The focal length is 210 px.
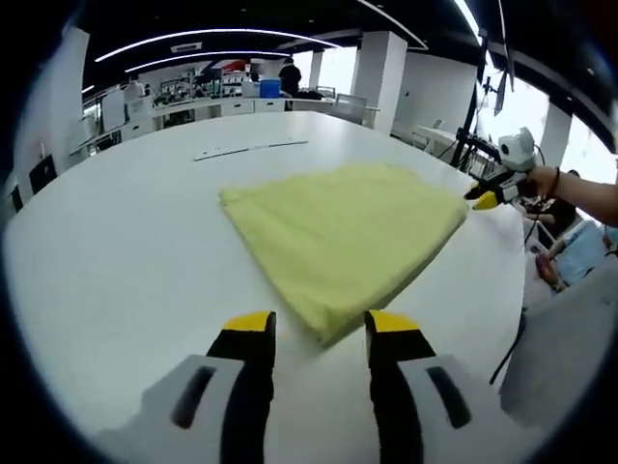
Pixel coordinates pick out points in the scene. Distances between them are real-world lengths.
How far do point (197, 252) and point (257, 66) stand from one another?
19.539 feet

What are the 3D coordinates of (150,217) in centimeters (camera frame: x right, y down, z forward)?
(-22.4, -1.4, 20.3)

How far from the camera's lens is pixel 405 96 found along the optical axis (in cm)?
416.8

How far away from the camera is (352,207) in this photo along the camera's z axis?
26.6 centimetres

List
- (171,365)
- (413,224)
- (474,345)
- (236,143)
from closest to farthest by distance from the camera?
(171,365) < (474,345) < (413,224) < (236,143)

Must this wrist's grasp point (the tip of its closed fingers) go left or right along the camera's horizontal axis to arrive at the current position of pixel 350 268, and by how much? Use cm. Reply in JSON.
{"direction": "right", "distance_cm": 3.2}

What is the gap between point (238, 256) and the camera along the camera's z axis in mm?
181

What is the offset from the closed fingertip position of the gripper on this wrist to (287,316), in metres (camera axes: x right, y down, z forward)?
(-0.020, 0.016, 0.017)

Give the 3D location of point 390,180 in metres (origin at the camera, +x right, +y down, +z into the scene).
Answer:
(0.137, -0.088, 0.360)

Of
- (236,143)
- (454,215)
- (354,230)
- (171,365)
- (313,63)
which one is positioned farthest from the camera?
(313,63)

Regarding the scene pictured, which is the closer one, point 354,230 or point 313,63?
point 354,230

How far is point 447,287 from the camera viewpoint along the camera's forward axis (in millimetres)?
176

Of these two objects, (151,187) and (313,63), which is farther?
(313,63)

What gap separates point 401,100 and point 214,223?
5769 millimetres

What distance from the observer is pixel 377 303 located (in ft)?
0.516

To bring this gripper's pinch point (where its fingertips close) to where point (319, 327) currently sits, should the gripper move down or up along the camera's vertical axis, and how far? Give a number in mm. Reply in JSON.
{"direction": "down", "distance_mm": 20}

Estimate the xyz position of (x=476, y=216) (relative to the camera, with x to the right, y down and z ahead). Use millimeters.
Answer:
(319, -23, 318)

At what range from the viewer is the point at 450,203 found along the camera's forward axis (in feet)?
1.090

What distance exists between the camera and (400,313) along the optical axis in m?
0.150

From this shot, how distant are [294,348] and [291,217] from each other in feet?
0.472

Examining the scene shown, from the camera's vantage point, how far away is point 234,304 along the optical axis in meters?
0.141

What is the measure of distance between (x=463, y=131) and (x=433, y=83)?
4.655m

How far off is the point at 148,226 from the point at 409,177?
46.5cm

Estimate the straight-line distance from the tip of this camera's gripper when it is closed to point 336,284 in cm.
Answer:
4.7

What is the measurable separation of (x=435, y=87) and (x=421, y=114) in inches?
33.91

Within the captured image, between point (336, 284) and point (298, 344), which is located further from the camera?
point (336, 284)

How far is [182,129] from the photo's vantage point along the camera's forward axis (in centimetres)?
61.9
